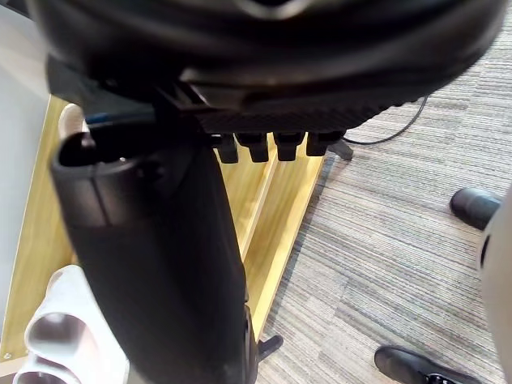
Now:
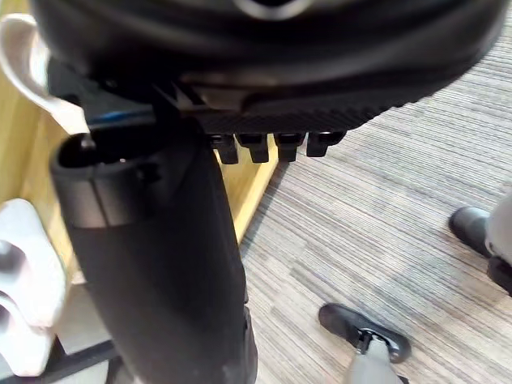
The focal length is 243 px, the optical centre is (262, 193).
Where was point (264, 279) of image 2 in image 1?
[307, 322]
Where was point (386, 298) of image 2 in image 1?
[449, 336]
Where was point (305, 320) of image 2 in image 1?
[359, 366]
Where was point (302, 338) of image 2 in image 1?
out of view
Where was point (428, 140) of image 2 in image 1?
[464, 165]
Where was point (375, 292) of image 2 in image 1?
[435, 331]
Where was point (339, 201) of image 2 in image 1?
[378, 233]
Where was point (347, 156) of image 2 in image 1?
[379, 187]
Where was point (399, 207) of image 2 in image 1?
[446, 236]
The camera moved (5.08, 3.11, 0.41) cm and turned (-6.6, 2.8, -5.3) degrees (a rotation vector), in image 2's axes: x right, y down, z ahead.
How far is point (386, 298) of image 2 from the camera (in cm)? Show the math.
In image 1: (449, 336)
Lens distortion: small
With the camera's turn undone = (449, 336) rotated by (6.6, -2.8, 5.3) degrees = (409, 311)
Parallax in x = 409 − 386 = 23 px
Pixels from centre = 409 − 262 = 147 px
Depth = (focal length × move right − pixels from centre × move ahead) / parallax = (243 × 5.08 − 147 × 0.41) / 23 = (1234.44 − 60.27) / 23 = 1174.17 / 23 = 51.1 cm
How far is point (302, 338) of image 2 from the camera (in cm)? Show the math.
In image 1: out of view, so can't triangulate
Depth ≈ 59.5 cm
